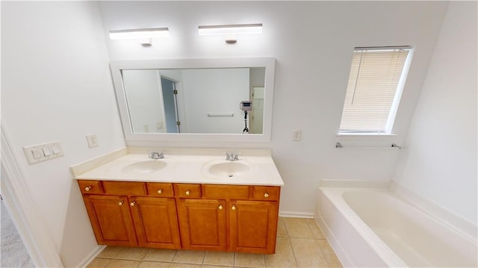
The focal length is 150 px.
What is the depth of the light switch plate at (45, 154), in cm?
107.2
